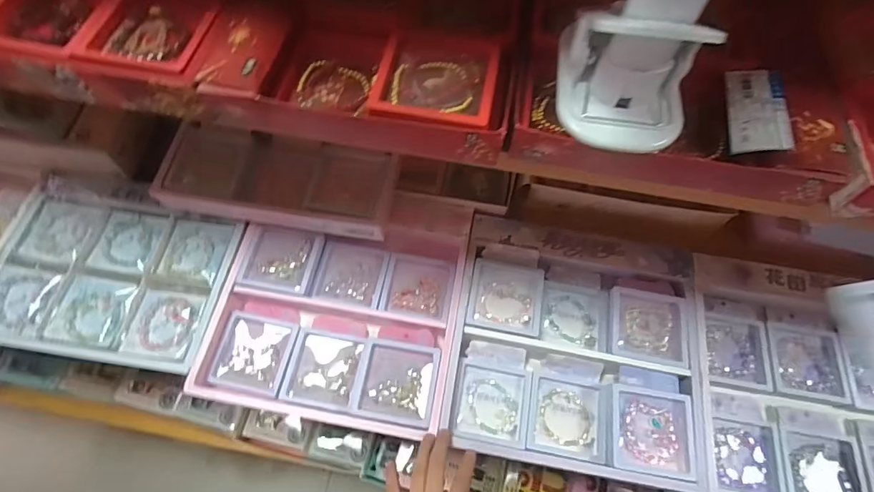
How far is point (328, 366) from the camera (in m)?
0.532
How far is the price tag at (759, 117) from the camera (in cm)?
34.1
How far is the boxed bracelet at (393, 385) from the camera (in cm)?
52.9
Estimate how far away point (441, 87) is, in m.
0.345
